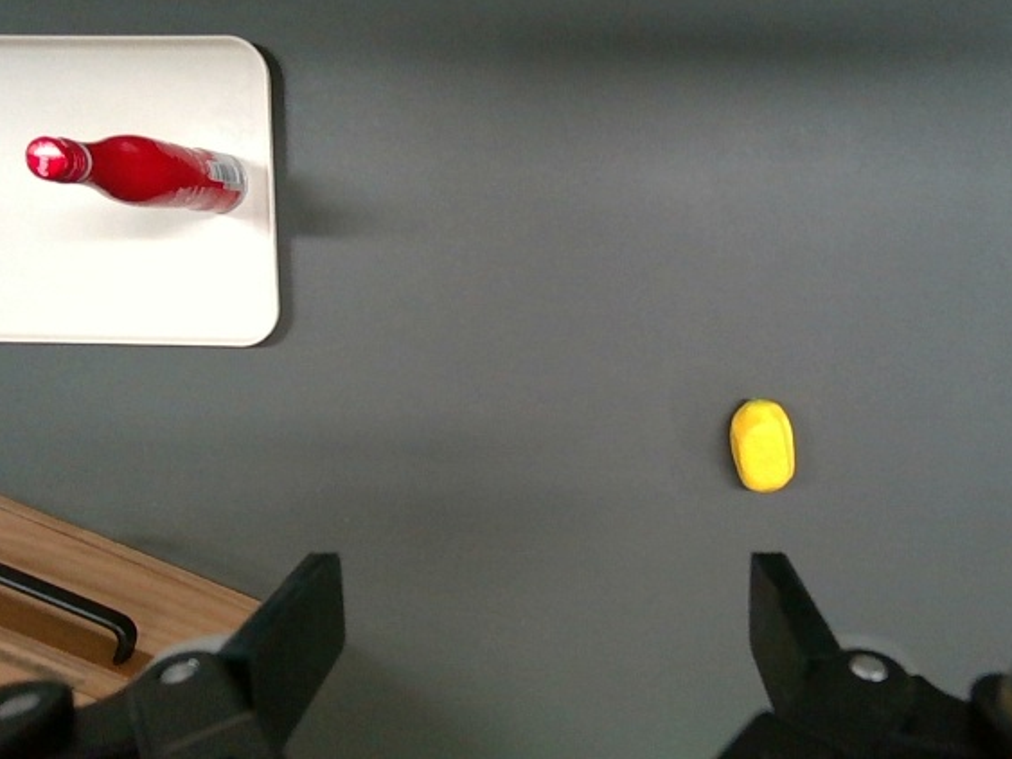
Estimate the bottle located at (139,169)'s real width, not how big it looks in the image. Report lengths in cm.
4.7
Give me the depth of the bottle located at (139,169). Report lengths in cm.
47.7
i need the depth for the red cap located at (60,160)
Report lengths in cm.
42.5
